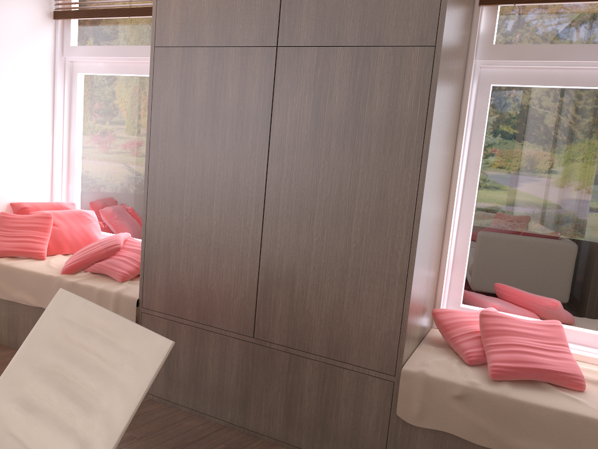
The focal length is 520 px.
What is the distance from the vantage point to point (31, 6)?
3.44 metres

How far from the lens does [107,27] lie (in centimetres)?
350

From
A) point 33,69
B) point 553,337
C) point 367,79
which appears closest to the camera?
point 367,79

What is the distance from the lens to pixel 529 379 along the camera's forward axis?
6.70 ft

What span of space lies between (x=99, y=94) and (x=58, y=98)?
1.01 ft

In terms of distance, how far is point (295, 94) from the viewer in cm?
222

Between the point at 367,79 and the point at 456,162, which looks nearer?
the point at 367,79

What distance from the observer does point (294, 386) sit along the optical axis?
2.35 metres

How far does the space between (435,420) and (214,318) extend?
1107 millimetres

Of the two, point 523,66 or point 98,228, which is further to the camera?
point 98,228

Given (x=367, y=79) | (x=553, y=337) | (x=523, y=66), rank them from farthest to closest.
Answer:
(x=523, y=66), (x=553, y=337), (x=367, y=79)

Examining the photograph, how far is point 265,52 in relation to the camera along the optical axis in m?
2.26

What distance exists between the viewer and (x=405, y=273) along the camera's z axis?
2080 millimetres

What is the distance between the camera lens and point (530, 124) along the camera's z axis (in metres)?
2.49

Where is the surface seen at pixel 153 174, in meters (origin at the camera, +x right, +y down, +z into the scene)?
(-0.73, -0.25, 2.60)

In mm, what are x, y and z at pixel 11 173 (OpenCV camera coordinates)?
(-1932, -344, 3486)

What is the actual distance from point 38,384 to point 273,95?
1.45m

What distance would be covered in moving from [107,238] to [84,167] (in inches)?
35.1

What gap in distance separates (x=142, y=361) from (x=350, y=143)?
1157mm

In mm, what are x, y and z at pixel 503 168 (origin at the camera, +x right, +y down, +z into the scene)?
(1008, -275, 2557)

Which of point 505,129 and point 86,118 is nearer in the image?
point 505,129

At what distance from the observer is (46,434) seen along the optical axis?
165 cm

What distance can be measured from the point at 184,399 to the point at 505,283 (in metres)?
1.73
